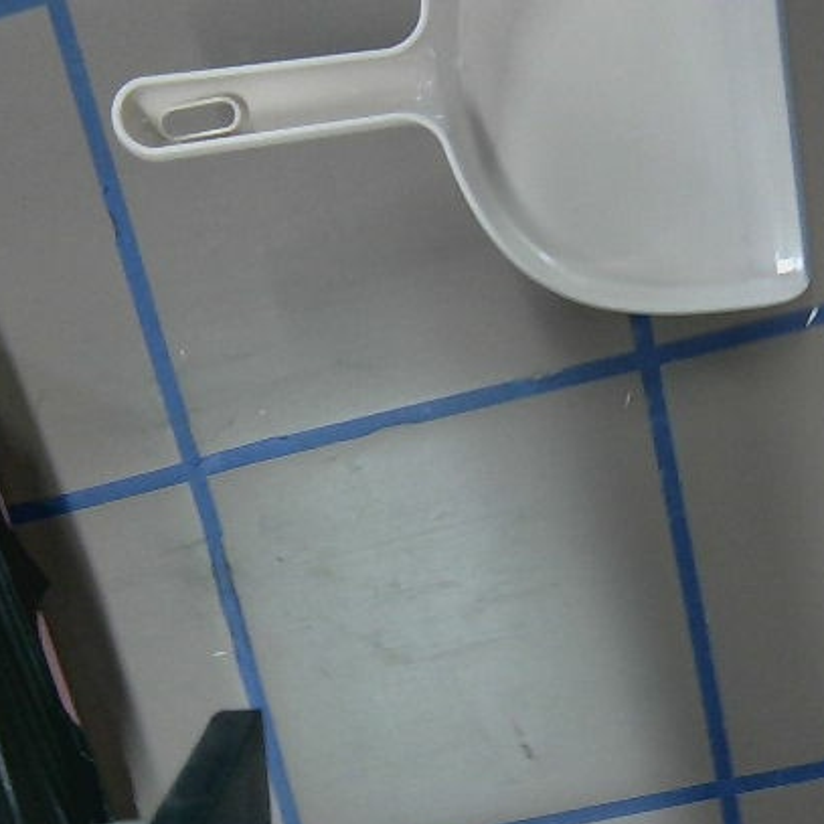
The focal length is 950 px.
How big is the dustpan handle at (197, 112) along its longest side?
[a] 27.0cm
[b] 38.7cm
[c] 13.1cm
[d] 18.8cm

[c]

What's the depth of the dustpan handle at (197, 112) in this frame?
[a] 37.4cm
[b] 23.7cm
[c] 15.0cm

[a]

